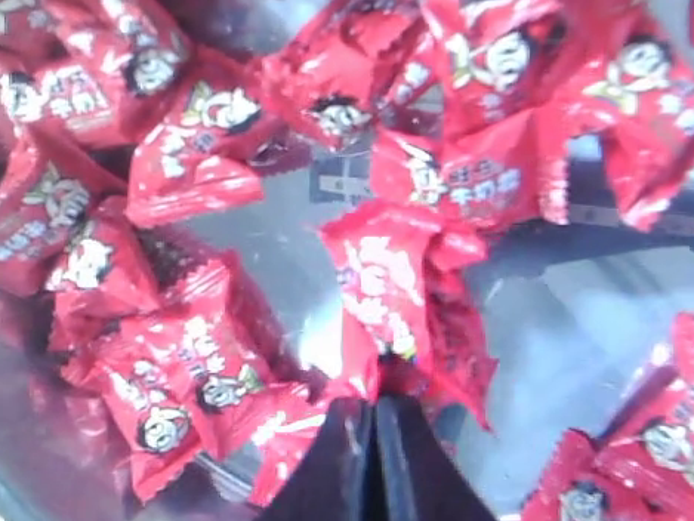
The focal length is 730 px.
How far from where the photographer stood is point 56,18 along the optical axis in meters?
0.138

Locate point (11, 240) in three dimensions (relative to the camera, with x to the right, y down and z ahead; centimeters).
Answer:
(-7.1, -0.4, 15.9)

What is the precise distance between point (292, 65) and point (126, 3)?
0.031 m

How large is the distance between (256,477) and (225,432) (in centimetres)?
1.4

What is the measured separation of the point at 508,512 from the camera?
18.5 cm

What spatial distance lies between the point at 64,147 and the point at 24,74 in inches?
0.64

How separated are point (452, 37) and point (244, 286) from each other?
0.079m

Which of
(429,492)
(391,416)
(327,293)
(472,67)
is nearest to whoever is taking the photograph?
(429,492)

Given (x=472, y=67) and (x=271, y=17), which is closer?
(x=472, y=67)

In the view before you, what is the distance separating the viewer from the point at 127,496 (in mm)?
186

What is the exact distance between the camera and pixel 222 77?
154mm

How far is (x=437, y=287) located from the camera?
0.431ft

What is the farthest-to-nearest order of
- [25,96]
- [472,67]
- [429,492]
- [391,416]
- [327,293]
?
1. [327,293]
2. [25,96]
3. [472,67]
4. [391,416]
5. [429,492]

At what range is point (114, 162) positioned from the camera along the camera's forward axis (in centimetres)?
16.8

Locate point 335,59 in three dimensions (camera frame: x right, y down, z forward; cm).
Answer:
(-0.2, -3.8, 13.8)

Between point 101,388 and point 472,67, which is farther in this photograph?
point 101,388

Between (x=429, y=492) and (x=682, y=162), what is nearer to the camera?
(x=429, y=492)

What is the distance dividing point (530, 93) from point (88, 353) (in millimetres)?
120

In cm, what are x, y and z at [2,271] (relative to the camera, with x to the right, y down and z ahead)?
(-7.5, 0.2, 16.5)

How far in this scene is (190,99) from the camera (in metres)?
0.150

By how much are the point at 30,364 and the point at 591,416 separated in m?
0.136

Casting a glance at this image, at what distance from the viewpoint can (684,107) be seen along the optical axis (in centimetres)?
12.7

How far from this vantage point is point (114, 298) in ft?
0.541
